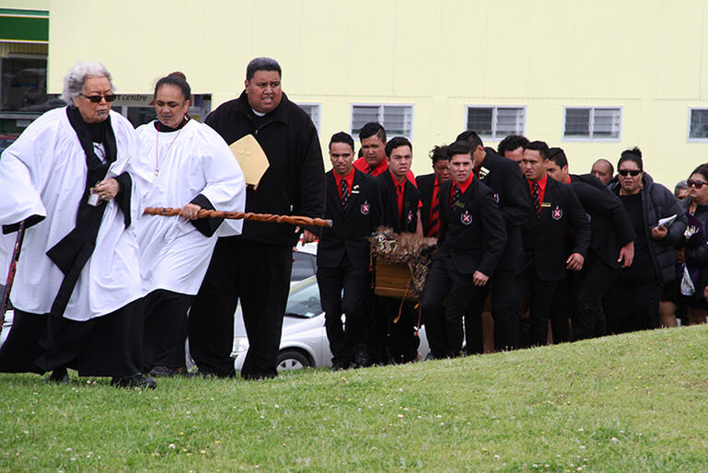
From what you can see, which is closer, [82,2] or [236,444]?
[236,444]

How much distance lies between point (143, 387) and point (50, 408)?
1.44m

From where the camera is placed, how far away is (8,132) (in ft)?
163

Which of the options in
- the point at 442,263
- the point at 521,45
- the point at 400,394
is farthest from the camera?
the point at 521,45

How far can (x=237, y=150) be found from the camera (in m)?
15.0

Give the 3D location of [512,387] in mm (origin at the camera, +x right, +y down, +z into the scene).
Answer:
(1041, 995, 12579)

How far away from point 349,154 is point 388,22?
20690 millimetres

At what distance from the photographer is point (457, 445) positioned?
10.2 metres

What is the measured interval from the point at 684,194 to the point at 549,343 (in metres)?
8.84

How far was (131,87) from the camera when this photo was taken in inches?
1581

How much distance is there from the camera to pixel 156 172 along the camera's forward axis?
14.5 meters

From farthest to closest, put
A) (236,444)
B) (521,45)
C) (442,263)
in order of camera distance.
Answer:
(521,45)
(442,263)
(236,444)

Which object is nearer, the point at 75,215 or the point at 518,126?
the point at 75,215

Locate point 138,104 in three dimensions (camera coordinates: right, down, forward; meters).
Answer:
(-4.75, -2.91, 42.17)

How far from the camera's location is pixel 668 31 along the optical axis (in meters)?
39.0

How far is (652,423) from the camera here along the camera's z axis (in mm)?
10851

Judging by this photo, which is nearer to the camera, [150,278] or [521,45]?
[150,278]

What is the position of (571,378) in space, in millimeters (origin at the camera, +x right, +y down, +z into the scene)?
(1474, 965, 12984)

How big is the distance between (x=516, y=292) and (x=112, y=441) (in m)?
8.79

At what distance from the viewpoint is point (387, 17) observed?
128ft

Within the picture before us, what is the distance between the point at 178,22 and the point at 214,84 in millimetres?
1471

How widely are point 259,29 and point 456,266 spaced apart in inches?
886

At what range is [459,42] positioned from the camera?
39.1m
